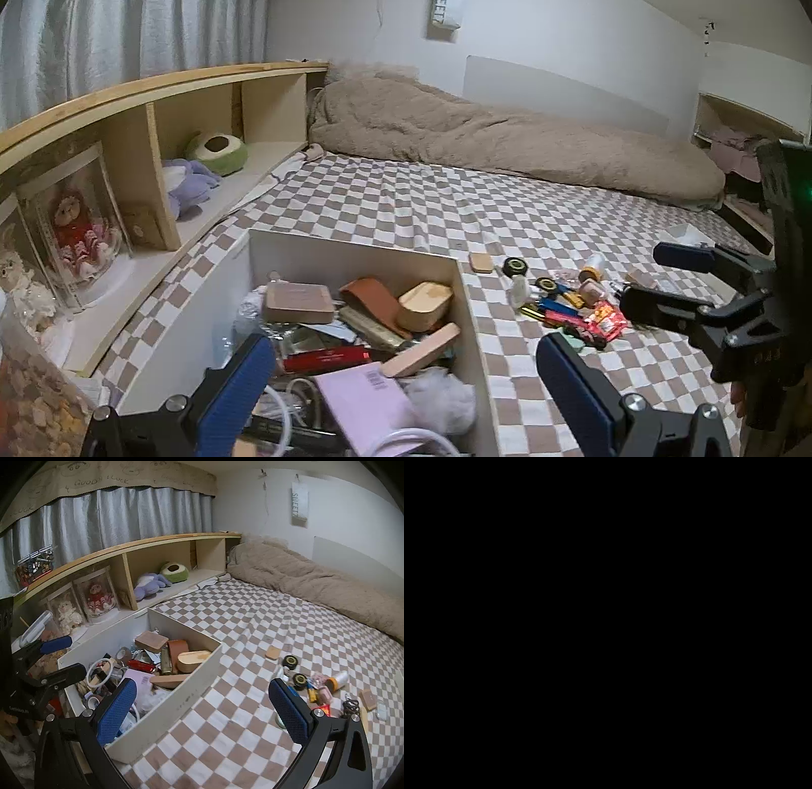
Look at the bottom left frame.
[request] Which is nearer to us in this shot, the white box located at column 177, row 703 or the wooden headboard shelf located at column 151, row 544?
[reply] the white box
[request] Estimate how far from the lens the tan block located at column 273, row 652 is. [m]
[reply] It's about 0.456m away.
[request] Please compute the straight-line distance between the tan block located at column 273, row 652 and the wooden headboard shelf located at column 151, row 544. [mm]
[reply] The distance is about 611mm.
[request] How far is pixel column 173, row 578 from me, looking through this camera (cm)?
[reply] 81.0cm.
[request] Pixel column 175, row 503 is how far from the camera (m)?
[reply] Around 0.794m.
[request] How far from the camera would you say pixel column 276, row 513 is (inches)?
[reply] Depth: 32.0in.
